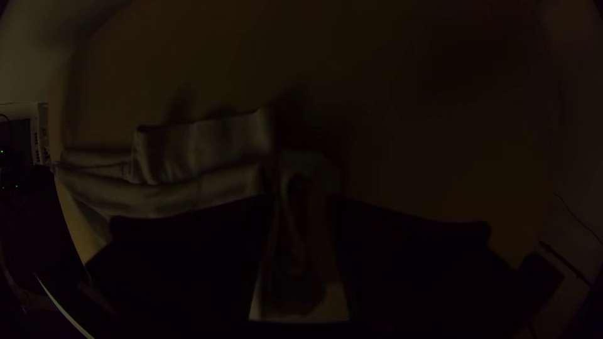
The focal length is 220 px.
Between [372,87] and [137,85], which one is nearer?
[372,87]

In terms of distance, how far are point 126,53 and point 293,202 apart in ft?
0.968

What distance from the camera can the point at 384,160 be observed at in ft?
0.544

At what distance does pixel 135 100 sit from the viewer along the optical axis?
207 millimetres

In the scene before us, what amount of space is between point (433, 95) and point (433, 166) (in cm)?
6.0

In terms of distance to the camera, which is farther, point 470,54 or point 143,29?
point 143,29

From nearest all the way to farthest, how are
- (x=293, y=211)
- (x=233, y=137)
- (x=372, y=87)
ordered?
(x=293, y=211) < (x=372, y=87) < (x=233, y=137)

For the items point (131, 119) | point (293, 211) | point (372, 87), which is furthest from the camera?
point (131, 119)

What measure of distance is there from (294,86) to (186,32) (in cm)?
13.8

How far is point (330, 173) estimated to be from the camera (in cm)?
17.2

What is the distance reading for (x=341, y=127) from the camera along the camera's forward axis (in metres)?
0.169

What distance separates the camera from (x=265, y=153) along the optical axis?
0.177 meters

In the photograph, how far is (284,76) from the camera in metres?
0.173

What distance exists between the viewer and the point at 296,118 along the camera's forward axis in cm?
17.5

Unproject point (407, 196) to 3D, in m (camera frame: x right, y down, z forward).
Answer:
(0.092, 0.046, 0.165)

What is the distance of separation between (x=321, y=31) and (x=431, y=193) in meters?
0.169

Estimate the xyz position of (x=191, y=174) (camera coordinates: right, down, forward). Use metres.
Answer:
(-0.107, 0.031, 0.192)

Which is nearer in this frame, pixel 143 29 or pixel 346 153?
pixel 346 153

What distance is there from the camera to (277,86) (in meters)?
0.175

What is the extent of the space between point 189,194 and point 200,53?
13.7cm

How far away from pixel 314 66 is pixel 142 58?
0.213 meters

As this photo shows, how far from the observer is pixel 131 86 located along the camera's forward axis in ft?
0.679

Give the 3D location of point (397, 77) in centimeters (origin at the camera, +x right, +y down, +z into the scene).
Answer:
(7.9, -5.3, 15.7)
